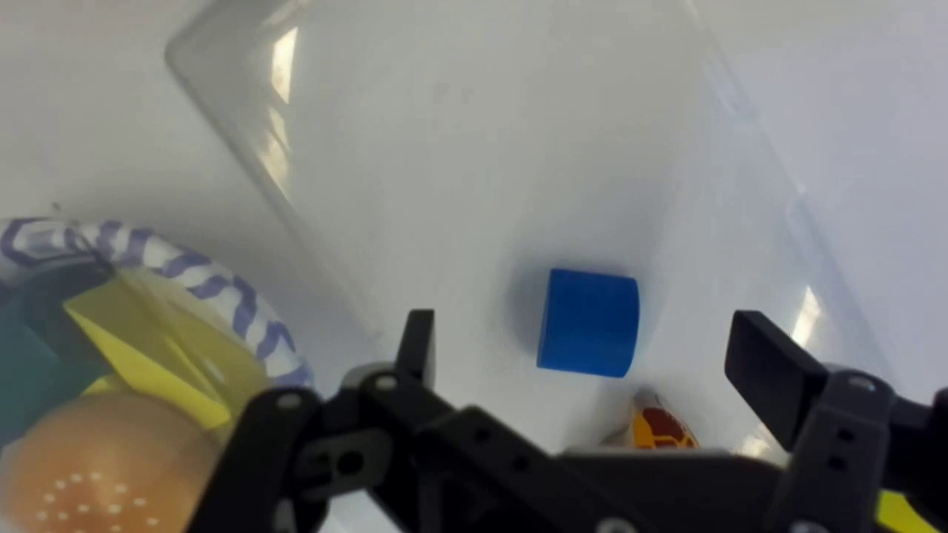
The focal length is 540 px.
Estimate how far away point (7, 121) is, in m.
0.184
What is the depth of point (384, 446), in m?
0.114
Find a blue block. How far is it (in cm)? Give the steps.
Position in the image: (590, 313)
Edges: (584, 372), (597, 274)
Apparent size = sqrt((597 - 584)**2 + (372 - 274)**2) = 99 px
Physical size ~ 3.3 cm
Distance from the camera = focal length * physical size / apparent size = 540 * 3.3 / 99 = 18.0 cm
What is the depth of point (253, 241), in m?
0.192
